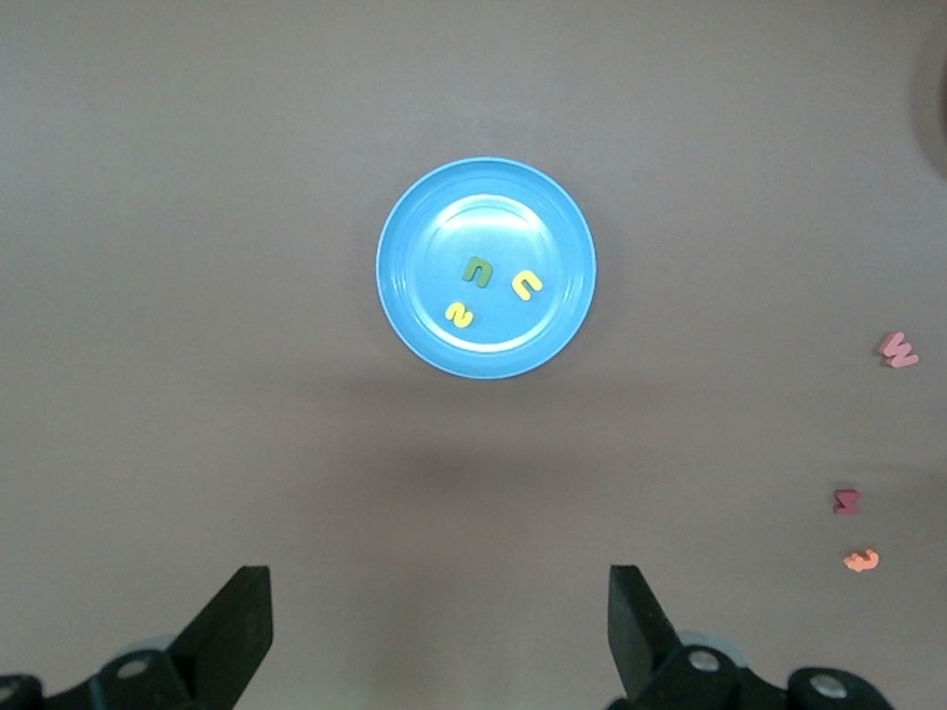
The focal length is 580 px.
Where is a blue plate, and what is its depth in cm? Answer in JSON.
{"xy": [416, 318], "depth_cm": 53.5}
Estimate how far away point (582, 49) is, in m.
0.50
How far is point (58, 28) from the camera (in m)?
0.51
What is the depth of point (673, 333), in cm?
54.7
